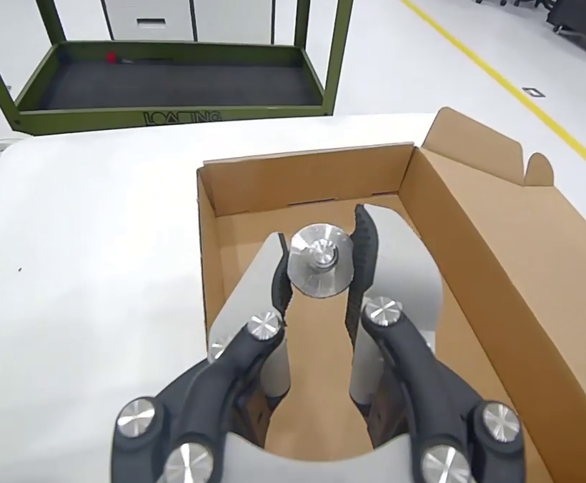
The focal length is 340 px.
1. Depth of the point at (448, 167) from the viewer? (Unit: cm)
33
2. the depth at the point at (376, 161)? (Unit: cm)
34
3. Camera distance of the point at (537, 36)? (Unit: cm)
259
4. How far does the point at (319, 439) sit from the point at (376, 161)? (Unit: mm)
251
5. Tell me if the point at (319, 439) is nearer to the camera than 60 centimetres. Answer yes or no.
Yes
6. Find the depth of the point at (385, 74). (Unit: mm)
1799
